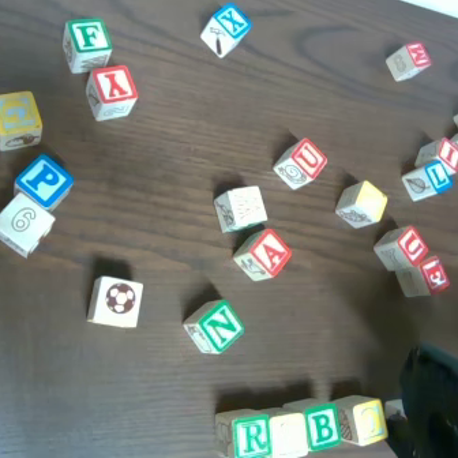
(1) Is the yellow block @ (x=14, y=112) left or right of the gripper, and by how much? Answer in a sentence.
Solution: My estimate is 4.7 inches to the left.
(2) How far do the fingertips need to slide left or right to match up with the pale block @ (x=117, y=293)? Tell me briefly.
Solution: 1.8 inches to the left, roughly.
(3) Give the depth of the pale block @ (x=117, y=293) relative to the camera. Tell me briefly.
Solution: Around 12.0 inches.
